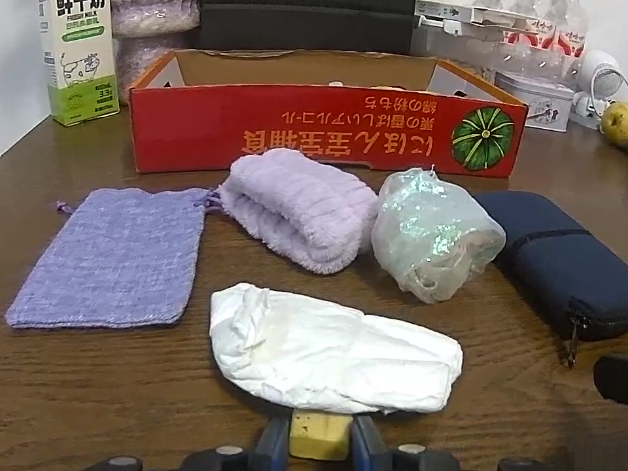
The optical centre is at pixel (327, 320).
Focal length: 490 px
Find the knitted lilac pouch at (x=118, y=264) in the camera frame (x forward, y left, z up) and report its coordinates in centimeters. Answer: (25.3, 11.1, 2.5)
